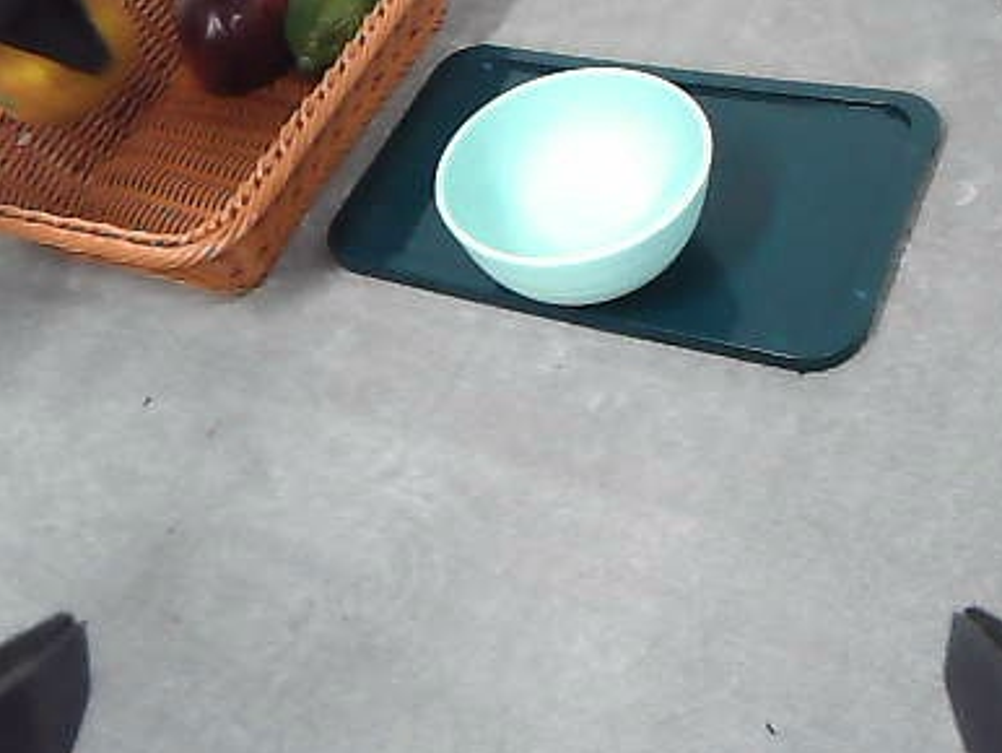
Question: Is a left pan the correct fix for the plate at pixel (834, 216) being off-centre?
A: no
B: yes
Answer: A: no

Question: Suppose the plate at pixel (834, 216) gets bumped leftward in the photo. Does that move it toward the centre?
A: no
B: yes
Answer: B: yes

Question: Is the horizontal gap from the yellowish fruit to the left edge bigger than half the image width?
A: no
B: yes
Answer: A: no

